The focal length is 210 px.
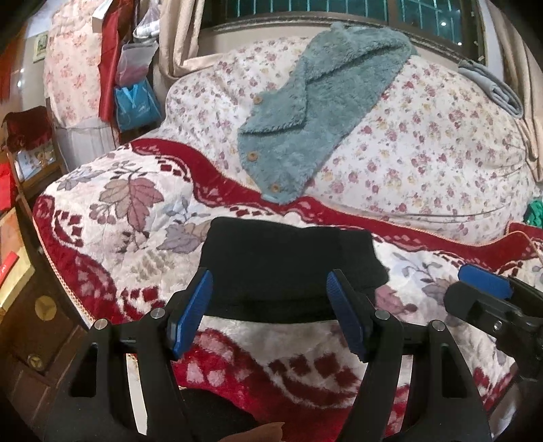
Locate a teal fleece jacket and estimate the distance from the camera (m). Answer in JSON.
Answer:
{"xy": [319, 112], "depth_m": 0.509}

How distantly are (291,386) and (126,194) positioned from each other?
455 mm

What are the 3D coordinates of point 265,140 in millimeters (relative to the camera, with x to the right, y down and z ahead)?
(-11, -229, 555)

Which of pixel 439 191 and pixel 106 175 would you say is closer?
pixel 106 175

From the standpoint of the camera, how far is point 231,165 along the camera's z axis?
60.7 centimetres

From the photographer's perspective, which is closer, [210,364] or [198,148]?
[210,364]

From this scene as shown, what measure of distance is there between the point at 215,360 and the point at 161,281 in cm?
15.7

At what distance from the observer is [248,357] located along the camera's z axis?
192mm

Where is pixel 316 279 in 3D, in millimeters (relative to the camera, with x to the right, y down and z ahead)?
(51, 61, 217)

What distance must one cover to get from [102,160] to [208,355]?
1.979 ft

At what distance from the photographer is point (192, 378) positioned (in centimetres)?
17.4

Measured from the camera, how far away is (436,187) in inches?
17.28

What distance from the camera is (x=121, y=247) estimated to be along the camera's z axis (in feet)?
1.089

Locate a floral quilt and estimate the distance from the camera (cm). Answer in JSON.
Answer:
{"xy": [424, 143], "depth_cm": 44.6}

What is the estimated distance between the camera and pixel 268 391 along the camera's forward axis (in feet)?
0.544

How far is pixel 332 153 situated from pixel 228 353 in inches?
20.12

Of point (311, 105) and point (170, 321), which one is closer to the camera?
point (170, 321)

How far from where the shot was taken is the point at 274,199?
54.5cm

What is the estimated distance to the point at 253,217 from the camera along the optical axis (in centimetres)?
45.1
